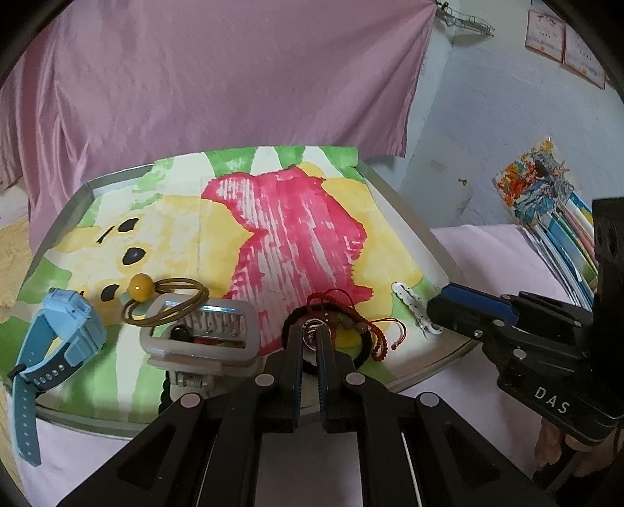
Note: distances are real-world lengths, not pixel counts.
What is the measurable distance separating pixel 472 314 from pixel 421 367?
2.00 inches

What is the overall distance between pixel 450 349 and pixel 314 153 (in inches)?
9.48

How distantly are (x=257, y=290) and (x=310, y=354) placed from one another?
0.189ft

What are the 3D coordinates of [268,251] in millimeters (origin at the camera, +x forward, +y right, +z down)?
(187, -31, -16)

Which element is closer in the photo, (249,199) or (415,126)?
(249,199)

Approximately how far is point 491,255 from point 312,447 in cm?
30.5

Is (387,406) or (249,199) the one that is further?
(249,199)

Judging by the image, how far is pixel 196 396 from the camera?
67mm

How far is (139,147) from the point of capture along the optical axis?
1.730ft

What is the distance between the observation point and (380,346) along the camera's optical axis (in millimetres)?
141

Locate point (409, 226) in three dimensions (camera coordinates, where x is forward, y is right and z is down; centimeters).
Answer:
(20.9, 9.5, -4.3)

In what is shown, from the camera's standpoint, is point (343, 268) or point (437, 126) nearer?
point (343, 268)

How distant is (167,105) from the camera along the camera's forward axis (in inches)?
19.94

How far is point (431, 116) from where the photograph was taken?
0.940m

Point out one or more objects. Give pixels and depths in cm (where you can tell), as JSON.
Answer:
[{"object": "yellow bead", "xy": [141, 287], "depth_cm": 11.9}, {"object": "white hair clip", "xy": [415, 307], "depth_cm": 16.4}, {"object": "blue watch", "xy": [58, 335]}, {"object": "grey rectangular clip", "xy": [203, 335], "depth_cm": 12.6}, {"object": "cartoon-print tray", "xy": [410, 230], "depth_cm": 20.8}, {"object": "red cord bracelet", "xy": [351, 323]}]

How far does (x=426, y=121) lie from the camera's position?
38.36 inches

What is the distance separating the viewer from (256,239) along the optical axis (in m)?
0.194

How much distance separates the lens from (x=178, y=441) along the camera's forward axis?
0.153 feet
